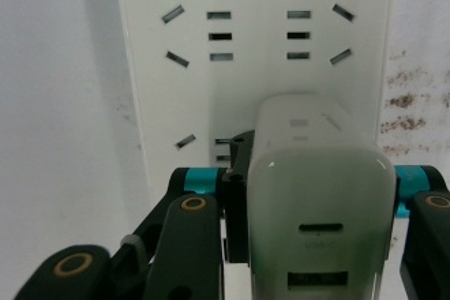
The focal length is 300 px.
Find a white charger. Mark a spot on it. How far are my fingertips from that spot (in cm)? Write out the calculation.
Where the fingertips would meet: pixel (290, 154), depth: about 11.2 cm
White charger: pixel (322, 177), depth: about 5.7 cm
Forward = object depth - fingertip depth = 5.7 - 11.2 = -5.5 cm
Right of the fingertips: about 0.2 cm
Down from the fingertips: about 0.1 cm
Total distance = sqrt(forward^2 + right^2 + down^2) = sqrt((-5.5)^2 + 0.2^2 + 0.1^2) = 5.5 cm
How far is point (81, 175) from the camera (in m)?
0.138
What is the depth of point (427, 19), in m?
0.123
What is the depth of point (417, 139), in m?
0.140
